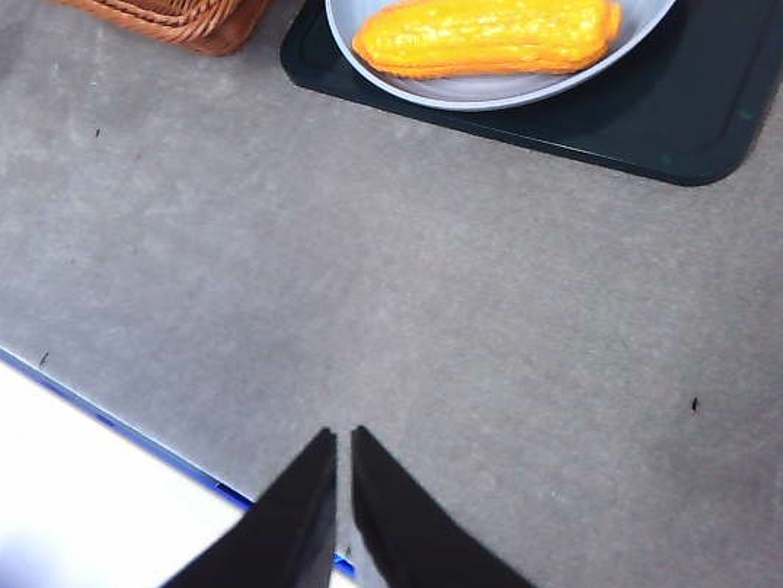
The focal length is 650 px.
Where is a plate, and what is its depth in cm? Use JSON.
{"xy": [358, 16], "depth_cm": 38.6}
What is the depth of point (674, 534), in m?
0.265
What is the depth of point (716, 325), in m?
0.286
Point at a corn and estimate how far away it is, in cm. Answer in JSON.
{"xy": [489, 24], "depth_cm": 32.4}
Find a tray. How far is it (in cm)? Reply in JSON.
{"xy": [693, 117], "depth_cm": 31.8}
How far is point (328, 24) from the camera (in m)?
0.410
